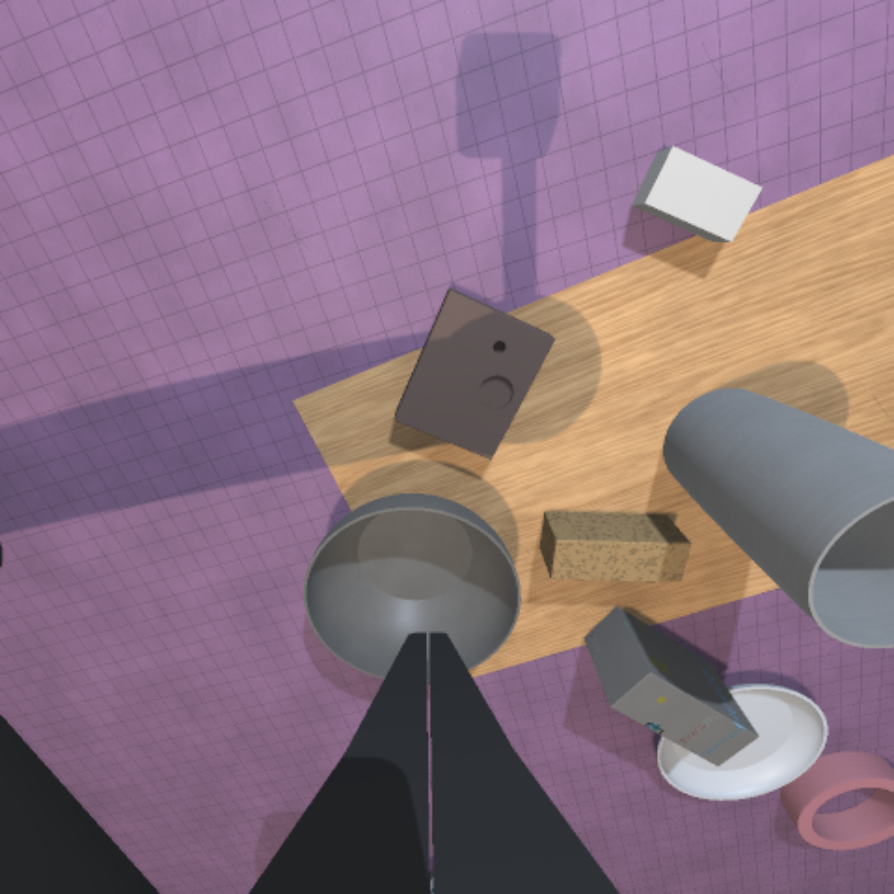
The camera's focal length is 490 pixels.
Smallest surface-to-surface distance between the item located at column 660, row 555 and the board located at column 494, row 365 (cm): 6.3
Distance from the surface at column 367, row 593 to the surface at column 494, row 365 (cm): 18.9
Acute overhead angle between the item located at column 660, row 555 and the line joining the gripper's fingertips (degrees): 2
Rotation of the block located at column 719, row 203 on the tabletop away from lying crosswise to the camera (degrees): 21
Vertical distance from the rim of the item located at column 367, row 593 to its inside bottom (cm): 5.1
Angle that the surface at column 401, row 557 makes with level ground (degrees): 0
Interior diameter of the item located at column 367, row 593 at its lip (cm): 13.1
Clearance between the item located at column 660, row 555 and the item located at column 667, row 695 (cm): 5.0
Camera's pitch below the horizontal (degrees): 68
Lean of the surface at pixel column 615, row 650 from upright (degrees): 0
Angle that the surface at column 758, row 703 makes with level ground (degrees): 0
